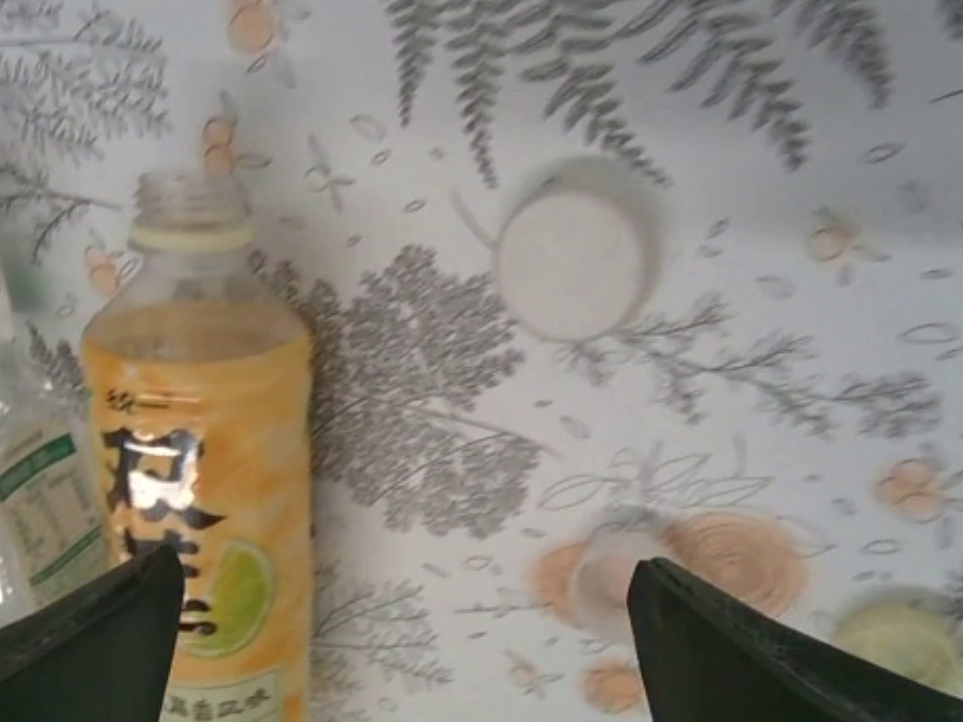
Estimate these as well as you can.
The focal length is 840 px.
The arm's lateral step to align the jaws with the amber bottle is 5.7 centimetres left.
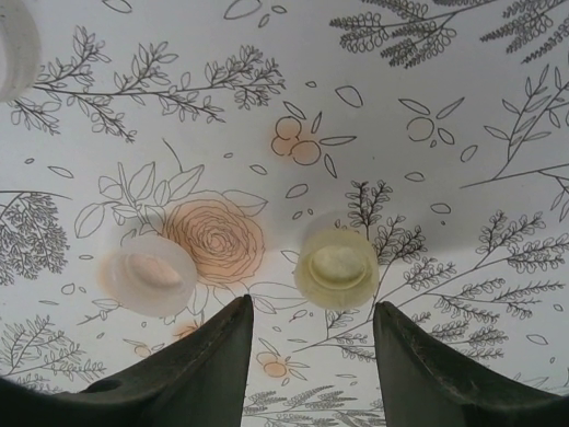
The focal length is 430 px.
The arm's lateral step to align the jaws with the yellowish cap seen at (338,267) is 1.0 centimetres right.
